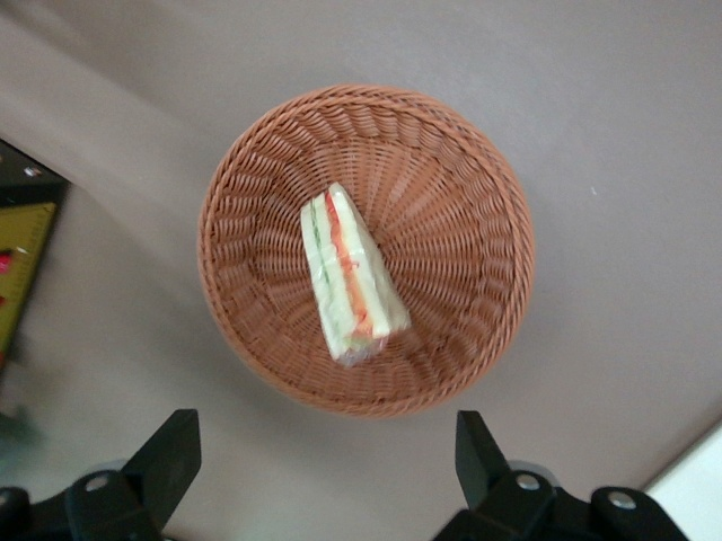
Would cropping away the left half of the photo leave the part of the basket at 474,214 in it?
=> yes
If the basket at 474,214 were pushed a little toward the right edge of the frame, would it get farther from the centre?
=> yes
